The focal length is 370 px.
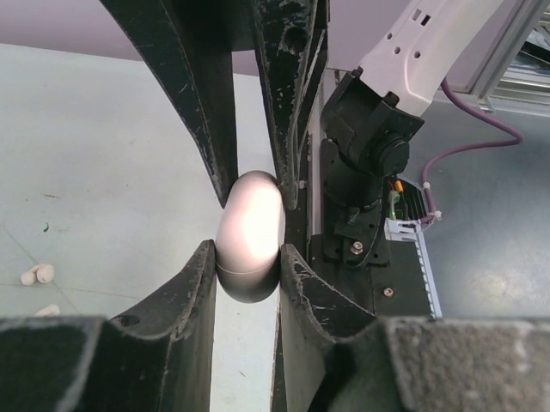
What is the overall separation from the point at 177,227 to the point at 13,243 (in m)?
0.17

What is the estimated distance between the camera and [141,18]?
0.12 m

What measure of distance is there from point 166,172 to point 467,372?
452 millimetres

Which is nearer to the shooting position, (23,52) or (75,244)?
(75,244)

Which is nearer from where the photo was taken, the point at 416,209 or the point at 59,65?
the point at 416,209

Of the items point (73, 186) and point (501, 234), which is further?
point (501, 234)

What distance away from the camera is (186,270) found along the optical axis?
11.1cm

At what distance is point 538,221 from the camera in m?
0.47

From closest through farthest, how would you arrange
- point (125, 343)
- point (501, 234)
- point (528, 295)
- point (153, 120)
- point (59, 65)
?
1. point (125, 343)
2. point (528, 295)
3. point (501, 234)
4. point (153, 120)
5. point (59, 65)

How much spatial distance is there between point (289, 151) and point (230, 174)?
0.103 ft

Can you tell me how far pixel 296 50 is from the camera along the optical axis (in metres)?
0.12

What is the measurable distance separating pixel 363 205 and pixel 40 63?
556 mm

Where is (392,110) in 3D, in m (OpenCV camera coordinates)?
(0.101, -0.083, 0.322)

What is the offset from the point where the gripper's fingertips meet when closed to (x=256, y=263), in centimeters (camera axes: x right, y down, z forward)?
(0.3, 0.2, -1.8)

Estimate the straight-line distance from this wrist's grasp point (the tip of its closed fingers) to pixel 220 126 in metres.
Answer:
0.05

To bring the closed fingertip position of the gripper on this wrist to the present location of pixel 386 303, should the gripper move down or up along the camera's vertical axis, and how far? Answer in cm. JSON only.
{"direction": "down", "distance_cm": 7.7}

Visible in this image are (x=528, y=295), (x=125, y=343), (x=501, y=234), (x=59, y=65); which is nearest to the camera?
(x=125, y=343)

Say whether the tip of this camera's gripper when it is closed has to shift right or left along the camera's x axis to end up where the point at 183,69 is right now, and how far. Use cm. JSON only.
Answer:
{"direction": "left", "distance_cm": 2.3}

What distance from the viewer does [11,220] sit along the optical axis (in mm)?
378

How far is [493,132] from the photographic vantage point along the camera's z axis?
0.60 m

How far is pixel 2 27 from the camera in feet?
2.05

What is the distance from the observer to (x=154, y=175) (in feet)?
1.47

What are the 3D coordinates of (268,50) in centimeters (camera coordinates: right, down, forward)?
(-0.2, -5.2, 12.2)

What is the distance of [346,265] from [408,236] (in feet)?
0.31

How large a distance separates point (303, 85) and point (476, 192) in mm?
444

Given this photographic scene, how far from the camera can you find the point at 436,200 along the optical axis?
47.7 cm

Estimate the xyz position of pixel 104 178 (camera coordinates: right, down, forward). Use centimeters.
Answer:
(-20.5, -3.4, 43.4)
